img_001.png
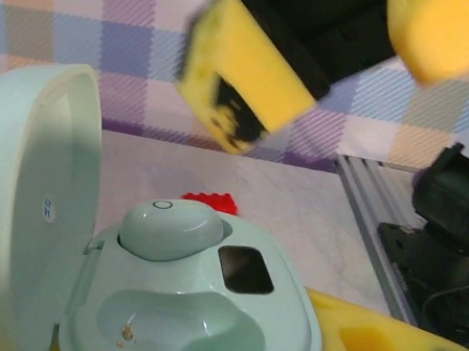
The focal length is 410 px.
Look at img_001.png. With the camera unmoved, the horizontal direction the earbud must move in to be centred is right.
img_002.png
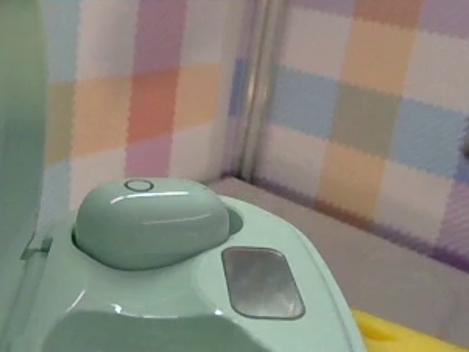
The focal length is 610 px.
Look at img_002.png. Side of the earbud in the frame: left.
